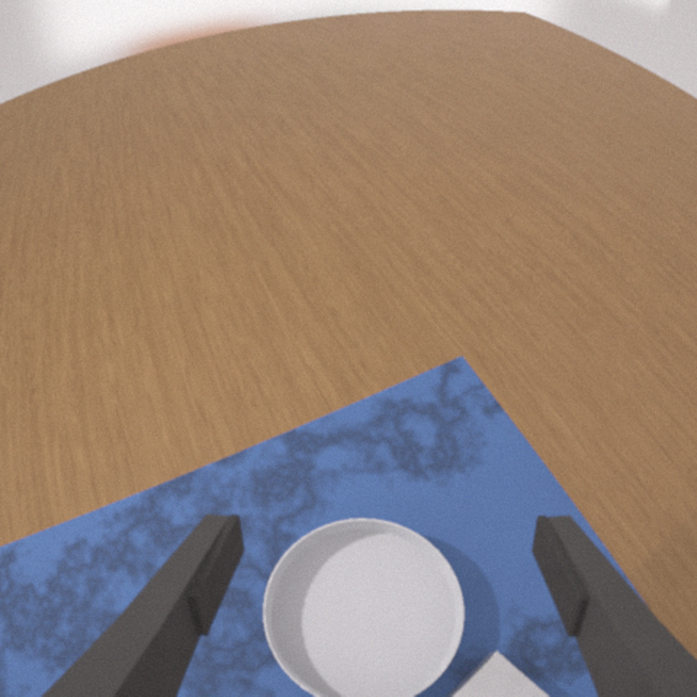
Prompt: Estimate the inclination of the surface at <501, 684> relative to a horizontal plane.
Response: 0 degrees

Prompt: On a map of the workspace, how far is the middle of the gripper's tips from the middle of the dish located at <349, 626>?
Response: 0.5 cm

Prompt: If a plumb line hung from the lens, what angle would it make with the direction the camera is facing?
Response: 38 degrees

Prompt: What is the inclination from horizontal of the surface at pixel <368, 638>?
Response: 0 degrees

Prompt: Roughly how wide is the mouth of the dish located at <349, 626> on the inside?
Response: 12.1 cm

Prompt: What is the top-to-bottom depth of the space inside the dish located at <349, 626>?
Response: 2.0 cm

